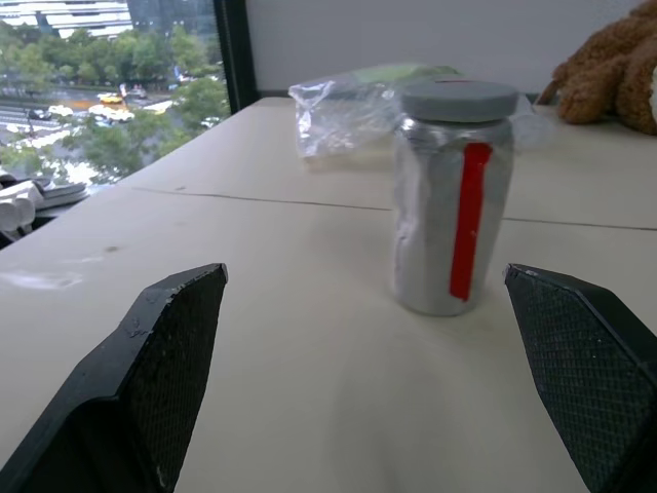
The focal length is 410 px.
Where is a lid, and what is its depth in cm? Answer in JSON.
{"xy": [466, 102], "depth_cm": 16.3}
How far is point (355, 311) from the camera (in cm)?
20.7
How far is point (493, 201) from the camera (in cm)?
17.7
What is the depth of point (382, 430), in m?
0.145
